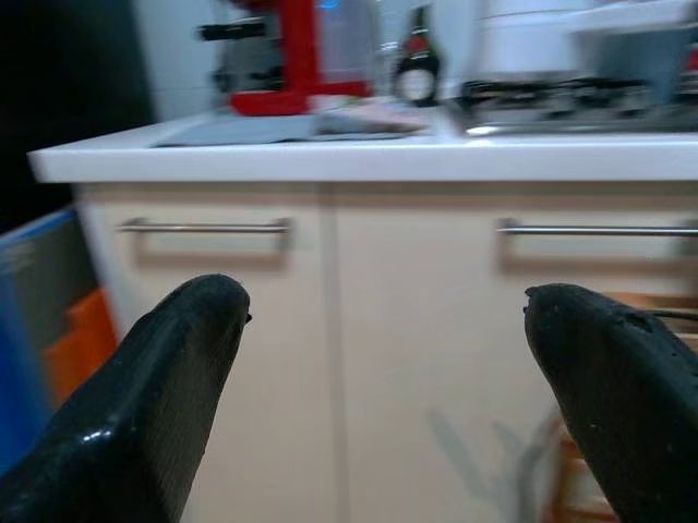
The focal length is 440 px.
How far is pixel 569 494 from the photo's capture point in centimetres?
56.8

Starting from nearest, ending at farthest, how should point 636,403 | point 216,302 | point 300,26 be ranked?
1. point 636,403
2. point 216,302
3. point 300,26

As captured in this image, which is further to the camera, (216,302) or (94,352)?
(94,352)

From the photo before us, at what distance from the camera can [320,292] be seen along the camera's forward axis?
52.7cm

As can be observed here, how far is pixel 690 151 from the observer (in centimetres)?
40.5

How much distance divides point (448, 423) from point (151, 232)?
17.70 inches

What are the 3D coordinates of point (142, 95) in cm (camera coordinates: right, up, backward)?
(-46.3, 35.7, -98.0)

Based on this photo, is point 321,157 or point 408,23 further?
point 408,23

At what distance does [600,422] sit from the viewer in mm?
76

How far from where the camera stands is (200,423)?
7.8 centimetres

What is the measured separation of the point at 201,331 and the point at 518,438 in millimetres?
605

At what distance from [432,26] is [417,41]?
0.116 meters

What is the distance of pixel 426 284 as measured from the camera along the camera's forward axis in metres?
0.505

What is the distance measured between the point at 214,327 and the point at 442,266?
0.430 meters

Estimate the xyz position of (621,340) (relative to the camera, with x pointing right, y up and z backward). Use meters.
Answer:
(0.045, -0.014, -0.071)

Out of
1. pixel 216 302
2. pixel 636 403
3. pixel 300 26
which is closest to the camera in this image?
pixel 636 403

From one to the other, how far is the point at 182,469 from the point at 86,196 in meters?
0.530

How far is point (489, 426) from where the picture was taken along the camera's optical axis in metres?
0.574

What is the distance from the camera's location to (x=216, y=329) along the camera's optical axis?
0.280 feet

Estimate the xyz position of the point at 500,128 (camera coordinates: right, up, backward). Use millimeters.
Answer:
(162, 135, -465)

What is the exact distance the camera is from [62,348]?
1.878ft

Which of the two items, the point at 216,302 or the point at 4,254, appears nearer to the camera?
the point at 216,302

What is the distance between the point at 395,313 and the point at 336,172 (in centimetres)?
18.4
